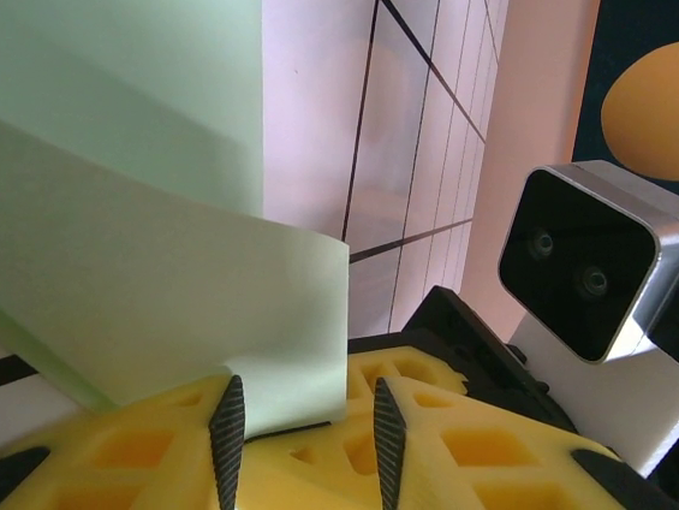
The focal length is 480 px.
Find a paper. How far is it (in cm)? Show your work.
Location: (133, 290)
Opposite edges: (74, 396), (154, 188)
Apparent size = √((154 - 74)² + (396 - 188)²) = 223 px
Real size ≈ 3.6 cm
Depth = focal length · real size / apparent size = 480 · 3.6 / 223 = 7.7 cm
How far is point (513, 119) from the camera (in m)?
0.670
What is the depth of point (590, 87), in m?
0.636
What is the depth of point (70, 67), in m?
0.065
